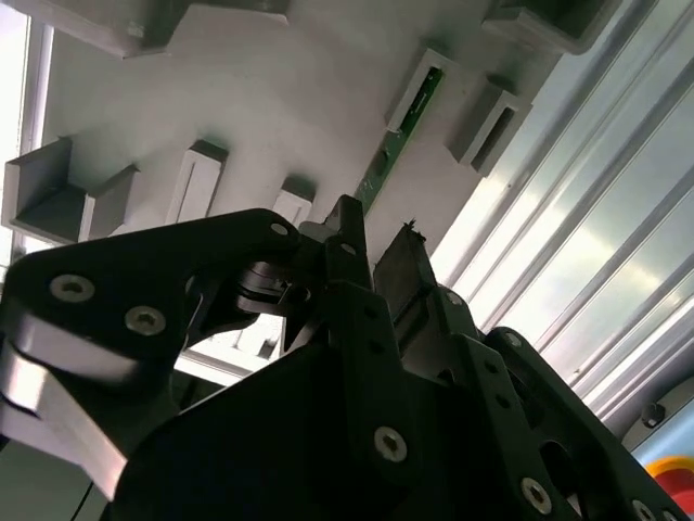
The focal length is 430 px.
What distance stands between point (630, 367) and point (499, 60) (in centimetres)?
22.5

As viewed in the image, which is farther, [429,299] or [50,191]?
[50,191]

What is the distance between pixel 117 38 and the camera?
0.065 metres

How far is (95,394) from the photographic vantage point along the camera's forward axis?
6.5cm

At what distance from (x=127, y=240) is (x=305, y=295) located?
1.76 inches

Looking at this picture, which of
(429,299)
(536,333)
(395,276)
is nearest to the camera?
(429,299)

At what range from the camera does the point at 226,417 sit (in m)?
0.064

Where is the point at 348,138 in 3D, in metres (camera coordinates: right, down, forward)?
(0.002, -0.058, 0.207)

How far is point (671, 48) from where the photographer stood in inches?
7.56

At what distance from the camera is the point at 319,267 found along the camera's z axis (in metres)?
0.111

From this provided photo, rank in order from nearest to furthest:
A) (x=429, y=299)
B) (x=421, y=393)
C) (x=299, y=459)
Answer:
1. (x=299, y=459)
2. (x=421, y=393)
3. (x=429, y=299)

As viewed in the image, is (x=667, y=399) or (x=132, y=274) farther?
(x=667, y=399)

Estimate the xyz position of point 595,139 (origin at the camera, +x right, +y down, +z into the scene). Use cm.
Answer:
(12.5, -5.9, 21.3)

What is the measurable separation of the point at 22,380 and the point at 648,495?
0.369 feet

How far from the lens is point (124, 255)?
7.9cm

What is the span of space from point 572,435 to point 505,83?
0.516 feet

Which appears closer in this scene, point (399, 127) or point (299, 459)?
point (299, 459)

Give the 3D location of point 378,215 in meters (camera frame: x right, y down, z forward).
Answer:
(0.018, -0.022, 0.227)

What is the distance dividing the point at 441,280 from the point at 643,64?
5.65 inches

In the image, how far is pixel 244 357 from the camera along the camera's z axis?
0.951 ft

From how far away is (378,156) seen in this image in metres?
0.210

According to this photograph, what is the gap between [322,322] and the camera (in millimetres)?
91

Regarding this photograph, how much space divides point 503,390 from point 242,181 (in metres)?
0.171
